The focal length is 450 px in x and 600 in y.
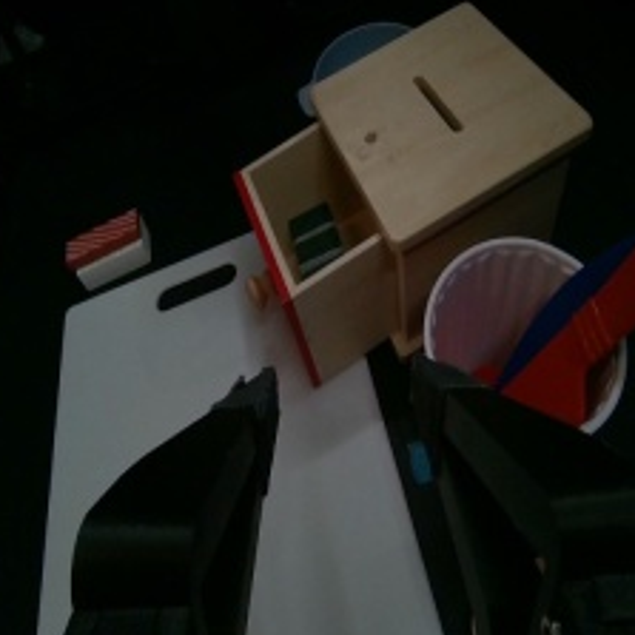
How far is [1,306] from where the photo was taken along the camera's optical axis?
0.489 m

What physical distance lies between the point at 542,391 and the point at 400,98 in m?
0.190

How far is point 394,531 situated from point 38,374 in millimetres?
353

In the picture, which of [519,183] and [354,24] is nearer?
[519,183]

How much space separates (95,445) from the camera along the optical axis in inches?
14.74

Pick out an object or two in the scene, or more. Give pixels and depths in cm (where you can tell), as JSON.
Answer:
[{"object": "red plastic cup", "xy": [516, 323]}, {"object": "small tan wooden cabinet", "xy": [414, 152], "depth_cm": 30.6}]

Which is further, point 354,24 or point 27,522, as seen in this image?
point 354,24

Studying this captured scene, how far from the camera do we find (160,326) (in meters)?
0.425

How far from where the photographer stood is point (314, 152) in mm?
368

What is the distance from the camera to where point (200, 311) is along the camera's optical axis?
423mm

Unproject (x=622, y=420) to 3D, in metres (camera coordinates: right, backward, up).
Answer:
(0.207, -0.298, -0.052)

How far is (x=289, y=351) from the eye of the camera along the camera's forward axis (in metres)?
0.380

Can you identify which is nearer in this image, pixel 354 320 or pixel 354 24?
pixel 354 320

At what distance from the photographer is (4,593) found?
327mm

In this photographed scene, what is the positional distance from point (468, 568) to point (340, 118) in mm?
281

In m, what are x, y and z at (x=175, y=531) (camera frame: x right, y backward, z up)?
(-0.023, -0.073, -0.026)

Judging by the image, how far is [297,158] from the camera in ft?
1.200

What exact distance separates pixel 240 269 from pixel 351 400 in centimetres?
16.1
